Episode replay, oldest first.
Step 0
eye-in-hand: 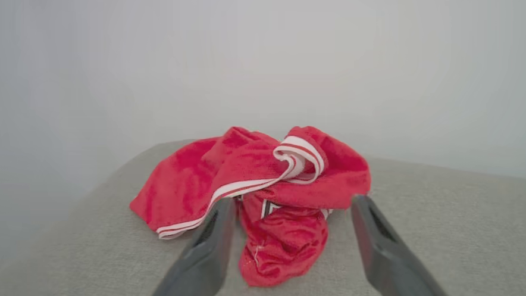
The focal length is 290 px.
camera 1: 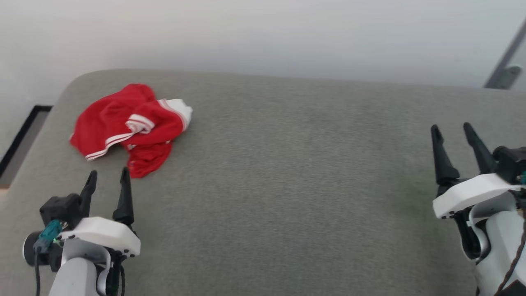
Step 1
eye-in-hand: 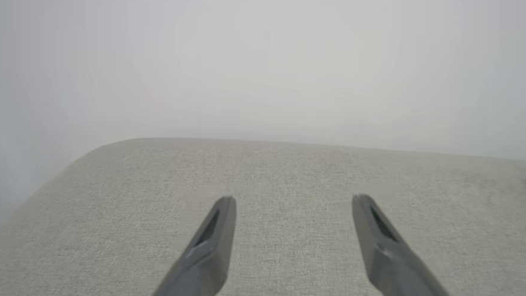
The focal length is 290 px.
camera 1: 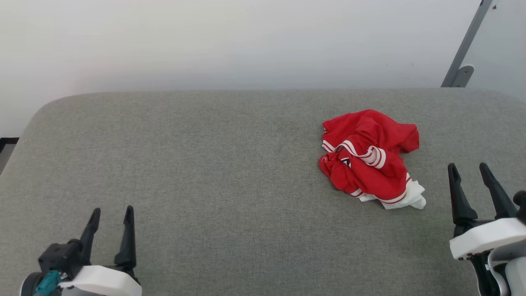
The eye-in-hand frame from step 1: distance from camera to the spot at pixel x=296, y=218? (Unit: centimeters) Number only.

30.2

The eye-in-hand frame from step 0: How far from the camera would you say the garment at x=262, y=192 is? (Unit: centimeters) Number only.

23.1

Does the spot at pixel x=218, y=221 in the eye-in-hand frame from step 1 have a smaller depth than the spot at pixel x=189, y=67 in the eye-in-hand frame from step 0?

Yes.

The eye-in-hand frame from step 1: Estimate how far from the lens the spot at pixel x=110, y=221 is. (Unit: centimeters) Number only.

31.8

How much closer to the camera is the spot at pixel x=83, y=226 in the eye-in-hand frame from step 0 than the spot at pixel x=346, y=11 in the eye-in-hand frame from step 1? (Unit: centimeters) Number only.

19.9

